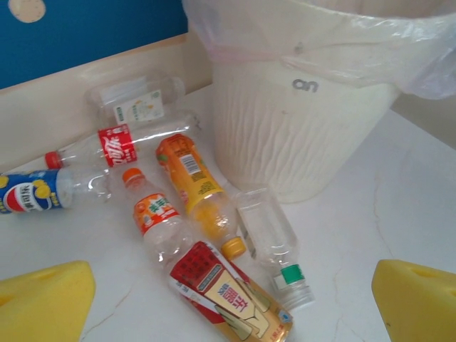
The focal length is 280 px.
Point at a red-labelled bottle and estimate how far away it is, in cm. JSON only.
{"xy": [115, 146], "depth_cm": 42.0}
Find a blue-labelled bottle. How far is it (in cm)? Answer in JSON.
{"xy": [32, 196], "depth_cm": 36.2}
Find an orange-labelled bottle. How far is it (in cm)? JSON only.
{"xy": [189, 174], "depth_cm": 39.5}
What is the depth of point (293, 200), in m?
0.44
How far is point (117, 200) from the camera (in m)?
0.42
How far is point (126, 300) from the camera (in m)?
0.34
